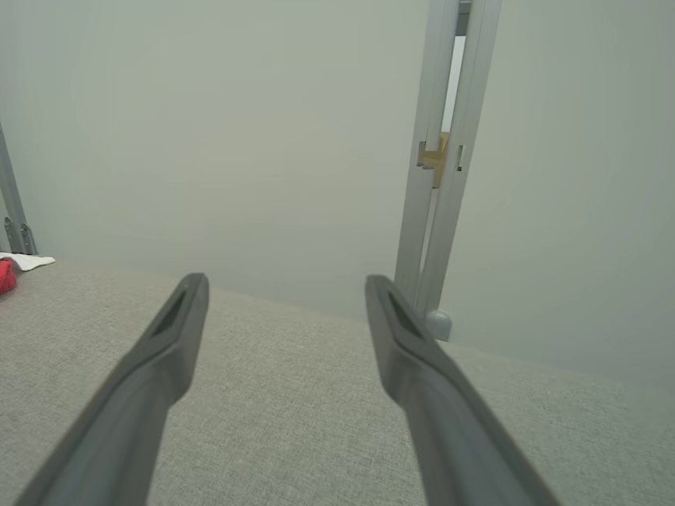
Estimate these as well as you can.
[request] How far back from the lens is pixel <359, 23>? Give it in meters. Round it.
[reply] 0.54
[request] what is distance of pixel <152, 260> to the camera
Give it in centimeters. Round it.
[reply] 81
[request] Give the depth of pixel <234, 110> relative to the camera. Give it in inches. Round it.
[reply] 25
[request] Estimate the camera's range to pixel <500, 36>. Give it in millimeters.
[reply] 511
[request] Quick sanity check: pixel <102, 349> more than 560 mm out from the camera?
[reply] nope
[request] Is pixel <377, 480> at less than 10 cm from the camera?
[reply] nope
